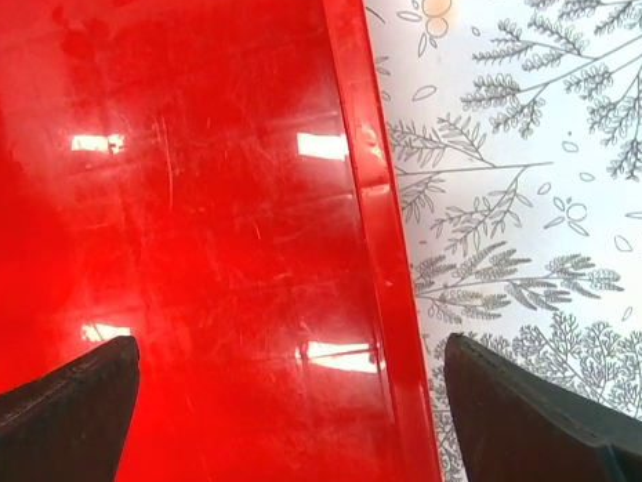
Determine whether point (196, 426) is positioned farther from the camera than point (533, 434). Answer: yes
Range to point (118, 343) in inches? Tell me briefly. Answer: Roughly 5.2 in from the viewpoint.
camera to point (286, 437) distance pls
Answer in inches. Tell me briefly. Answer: About 11.2 in.
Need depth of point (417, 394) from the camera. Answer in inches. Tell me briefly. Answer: Close to 7.6 in.
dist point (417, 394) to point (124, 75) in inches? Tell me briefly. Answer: Straight line: 8.6 in.
